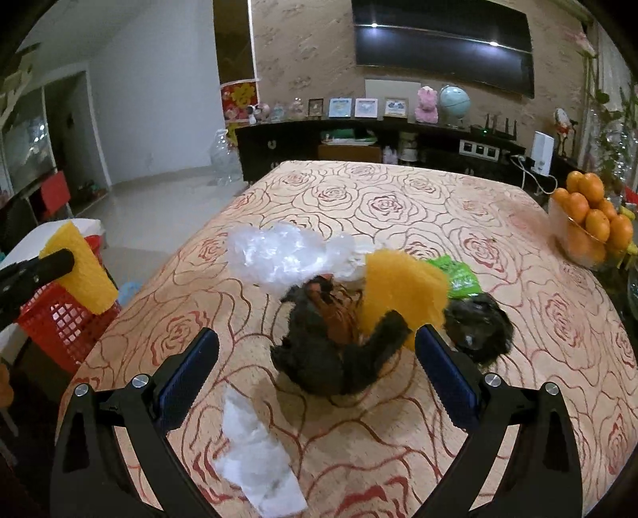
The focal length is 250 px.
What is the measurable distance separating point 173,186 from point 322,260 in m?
2.35

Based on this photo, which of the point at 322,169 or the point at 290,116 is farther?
the point at 290,116

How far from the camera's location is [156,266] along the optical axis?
99.3cm

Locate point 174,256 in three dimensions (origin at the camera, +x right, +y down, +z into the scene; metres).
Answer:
(-0.194, -0.008, 0.296)

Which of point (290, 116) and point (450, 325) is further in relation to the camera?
point (290, 116)

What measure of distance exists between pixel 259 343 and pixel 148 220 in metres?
1.74

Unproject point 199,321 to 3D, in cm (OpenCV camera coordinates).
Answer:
(-11.0, 5.6, 20.8)

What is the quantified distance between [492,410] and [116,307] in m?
0.41

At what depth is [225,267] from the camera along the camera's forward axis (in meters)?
0.27

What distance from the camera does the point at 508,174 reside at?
951mm

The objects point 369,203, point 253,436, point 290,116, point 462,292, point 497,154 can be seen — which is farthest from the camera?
point 290,116

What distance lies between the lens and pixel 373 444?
0.12m

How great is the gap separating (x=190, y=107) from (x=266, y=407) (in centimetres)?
239.2

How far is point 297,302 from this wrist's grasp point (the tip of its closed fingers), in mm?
19

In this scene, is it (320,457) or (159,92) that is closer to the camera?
(320,457)

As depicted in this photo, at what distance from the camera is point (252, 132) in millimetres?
1282

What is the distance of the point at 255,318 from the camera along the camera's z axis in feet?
0.69

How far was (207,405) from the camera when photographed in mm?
143

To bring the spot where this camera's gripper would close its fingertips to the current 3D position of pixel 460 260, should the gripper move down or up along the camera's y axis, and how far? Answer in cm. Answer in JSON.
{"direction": "up", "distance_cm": 3.9}

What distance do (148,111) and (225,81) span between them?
42.21 inches

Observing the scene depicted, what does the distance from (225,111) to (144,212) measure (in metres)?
1.04

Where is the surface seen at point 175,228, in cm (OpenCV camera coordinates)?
(-83.4, -20.0, 126.9)

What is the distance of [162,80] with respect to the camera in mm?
1503

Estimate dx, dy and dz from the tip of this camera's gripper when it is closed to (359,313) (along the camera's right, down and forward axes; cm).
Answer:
(3.1, 0.3, 5.7)

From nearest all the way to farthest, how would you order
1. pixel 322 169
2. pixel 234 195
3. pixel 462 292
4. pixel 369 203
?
pixel 462 292 → pixel 369 203 → pixel 322 169 → pixel 234 195

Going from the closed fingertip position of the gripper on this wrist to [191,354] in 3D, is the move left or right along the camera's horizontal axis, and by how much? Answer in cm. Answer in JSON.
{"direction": "left", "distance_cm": 5.0}

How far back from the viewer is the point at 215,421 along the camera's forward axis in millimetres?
134
